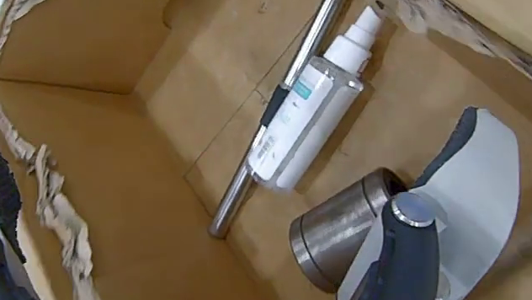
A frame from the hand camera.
The white spray bottle at (327, 84): how long? Measure in cm. Just the number.
14.0
How wide is the white spray bottle at (327, 84) from the gripper's point of view? Measure in cm. Just the number.
4.0
From this vantage point, how far off is the white spray bottle at (327, 84)? Measure in cm. Just the number.
26.3
